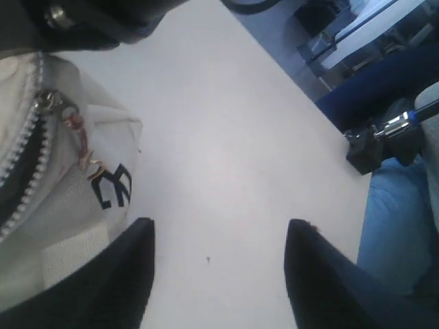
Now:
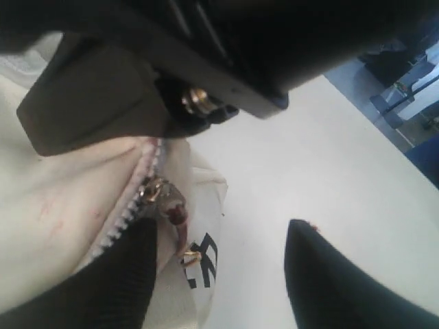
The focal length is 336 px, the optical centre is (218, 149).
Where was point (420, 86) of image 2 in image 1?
[342, 36]
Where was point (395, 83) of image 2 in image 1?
[320, 33]
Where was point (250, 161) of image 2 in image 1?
[166, 103]
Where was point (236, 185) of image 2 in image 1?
[152, 125]
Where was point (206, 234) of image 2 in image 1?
[120, 164]
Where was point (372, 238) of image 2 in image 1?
[273, 167]
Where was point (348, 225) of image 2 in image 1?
[254, 157]
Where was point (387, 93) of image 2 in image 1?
[313, 43]
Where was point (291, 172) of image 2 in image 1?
[204, 113]
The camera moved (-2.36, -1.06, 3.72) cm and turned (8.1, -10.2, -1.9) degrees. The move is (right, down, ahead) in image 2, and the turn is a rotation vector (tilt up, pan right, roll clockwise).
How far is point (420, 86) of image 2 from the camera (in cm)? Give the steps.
Match in image 1: (342, 36)
Lens distortion: small
Corrected for the turn = (342, 36) rotated by (-8.1, 10.2, 1.9) degrees = (412, 85)
Disparity in x = 412 − 420 = -8 px, too small to triangulate
Depth by eye ≈ 226.4 cm
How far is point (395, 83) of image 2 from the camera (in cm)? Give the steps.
Match in image 1: (320, 33)
Lens distortion: small
Corrected for the turn = (320, 33) rotated by (-8.1, 10.2, 1.9) degrees = (388, 82)
Disparity in x = 388 − 395 = -7 px, too small to triangulate
Depth by eye ≈ 236.2 cm
